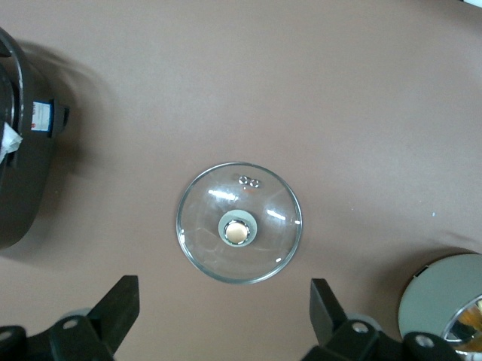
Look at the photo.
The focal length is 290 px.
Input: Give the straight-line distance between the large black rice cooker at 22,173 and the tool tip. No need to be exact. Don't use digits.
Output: Seventeen inches.
